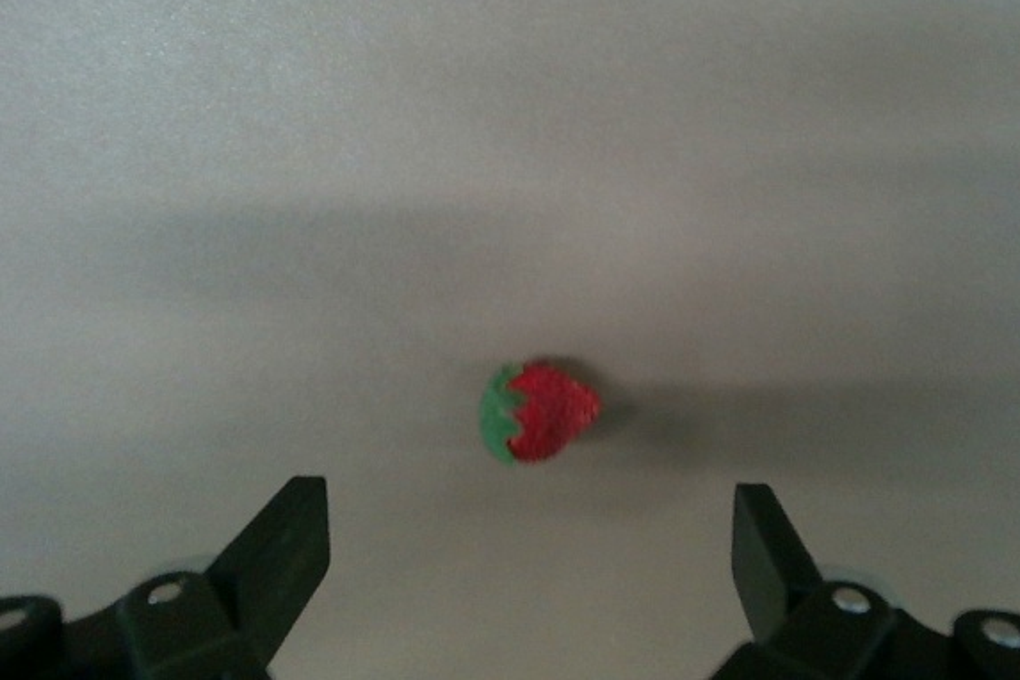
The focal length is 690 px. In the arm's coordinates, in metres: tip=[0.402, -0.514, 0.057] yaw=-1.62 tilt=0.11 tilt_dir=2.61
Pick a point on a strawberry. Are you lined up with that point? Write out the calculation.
Strawberry: pixel (536, 408)
Where the gripper would land: (546, 449)
Error right in the image ~ -0.003 m
Error up in the image ~ 0.012 m
Image right, in the arm's axes = (cos(yaw), sin(yaw)) = (cos(-1.62), sin(-1.62)) = (-0.049, -0.999)
Image up, in the arm's axes = (-sin(yaw), cos(yaw)) = (0.999, -0.049)
Move = error right * image right + error up * image up = -0.003 * (-0.049, -0.999) + 0.012 * (0.999, -0.049) = (0.012, 0.002) m
Target = tip + move = (0.402, -0.514) + (0.012, 0.002) = (0.414, -0.512) m
Distance to move = sqrt(0.012**2 + 0.002**2) = 0.012 m
Lined up (within 0.02 m)? 0.012 < 0.02, so yes
